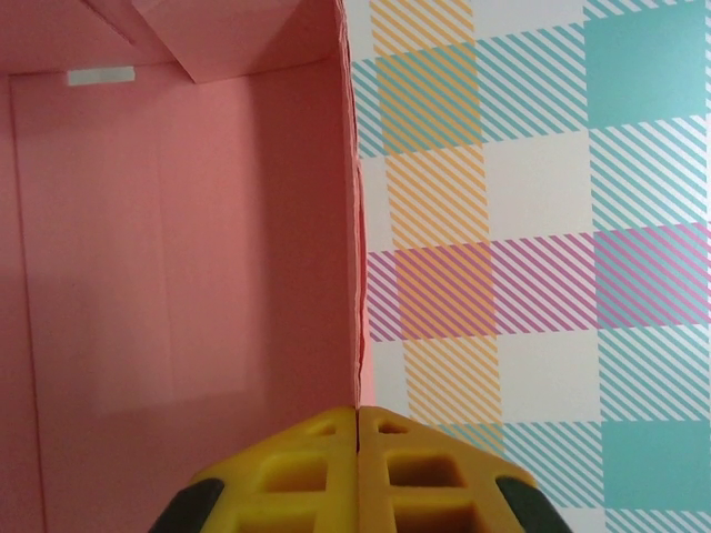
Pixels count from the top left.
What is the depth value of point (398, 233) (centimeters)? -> 40.4cm
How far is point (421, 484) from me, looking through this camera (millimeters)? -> 73mm
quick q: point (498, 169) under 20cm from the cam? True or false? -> false
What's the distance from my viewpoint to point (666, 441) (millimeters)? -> 388mm
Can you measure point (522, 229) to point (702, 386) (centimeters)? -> 20.7cm
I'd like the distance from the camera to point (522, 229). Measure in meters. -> 0.385m
